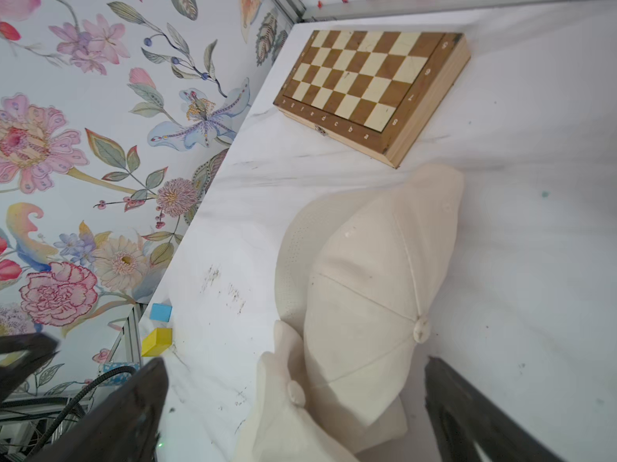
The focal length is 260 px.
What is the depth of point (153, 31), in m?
0.46
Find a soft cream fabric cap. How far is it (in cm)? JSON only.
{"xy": [383, 260], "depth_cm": 16.8}
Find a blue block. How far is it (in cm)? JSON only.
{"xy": [160, 310], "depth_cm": 52.7}
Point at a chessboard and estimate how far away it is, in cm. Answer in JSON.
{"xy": [367, 85], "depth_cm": 28.8}
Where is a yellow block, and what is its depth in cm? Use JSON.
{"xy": [158, 341], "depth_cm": 47.8}
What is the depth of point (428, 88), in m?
0.24
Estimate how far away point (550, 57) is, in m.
0.21
